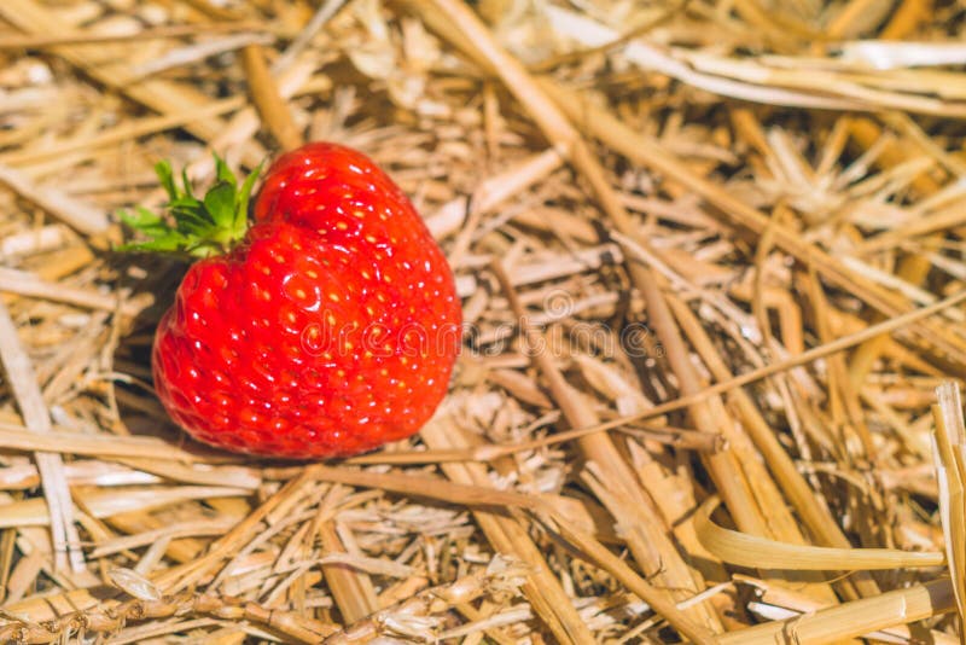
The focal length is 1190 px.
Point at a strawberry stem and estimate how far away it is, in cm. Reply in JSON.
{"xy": [193, 215], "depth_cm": 15.5}
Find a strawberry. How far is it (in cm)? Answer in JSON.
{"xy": [302, 311], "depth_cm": 14.9}
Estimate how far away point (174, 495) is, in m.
0.166
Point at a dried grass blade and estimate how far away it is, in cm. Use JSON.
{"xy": [798, 552], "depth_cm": 14.9}
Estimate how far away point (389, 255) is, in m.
0.155
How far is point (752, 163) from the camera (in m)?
0.207
